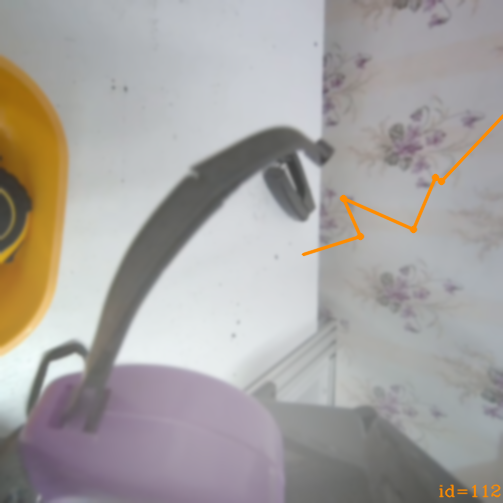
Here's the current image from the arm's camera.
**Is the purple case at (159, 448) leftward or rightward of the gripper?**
Horizontally, the purple case at (159, 448) is offset from the gripper to the left.

